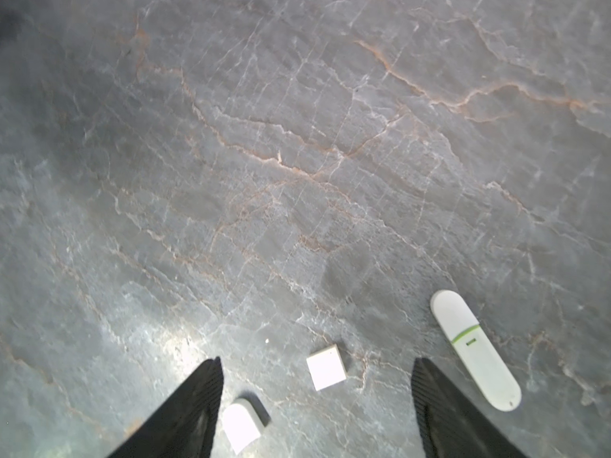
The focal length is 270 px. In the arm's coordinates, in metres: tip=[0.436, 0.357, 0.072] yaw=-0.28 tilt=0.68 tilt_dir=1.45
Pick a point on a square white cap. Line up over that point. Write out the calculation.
Square white cap: at (326, 367)
Spot straight below the gripper: (331, 336)
Error right in the picture ~ -0.002 m
Error up in the picture ~ -0.014 m
Picture right, in the arm's axes = (cos(yaw), sin(yaw)) = (cos(-0.28), sin(-0.28)) = (0.961, -0.276)
Picture up, in the arm's axes = (-sin(yaw), cos(yaw)) = (0.276, 0.961)
Move = error right * picture right + error up * picture up = -0.002 * (0.961, -0.276) + (-0.014) * (0.276, 0.961) = (-0.006, -0.013) m
Target = tip + move = (0.436, 0.357) + (-0.006, -0.013) = (0.430, 0.344) m
Distance to move = sqrt((-0.006)**2 + (-0.013)**2) = 0.014 m
Already lined up (within 0.02 m)? 0.014 < 0.02, so yes
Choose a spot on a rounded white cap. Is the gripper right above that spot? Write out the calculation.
Rounded white cap: at (240, 427)
Spot straight below the gripper: (331, 336)
Error right in the picture ~ -0.050 m
Error up in the picture ~ -0.044 m
Picture right, in the arm's axes = (cos(yaw), sin(yaw)) = (cos(-0.28), sin(-0.28)) = (0.961, -0.276)
Picture up, in the arm's axes = (-sin(yaw), cos(yaw)) = (0.276, 0.961)
Move = error right * picture right + error up * picture up = -0.050 * (0.961, -0.276) + (-0.044) * (0.276, 0.961) = (-0.060, -0.028) m
Target = tip + move = (0.436, 0.357) + (-0.060, -0.028) = (0.376, 0.329) m
Distance to move = sqrt((-0.060)**2 + (-0.028)**2) = 0.066 m
Lined up (within 0.02 m)? 0.066 >= 0.02, so no
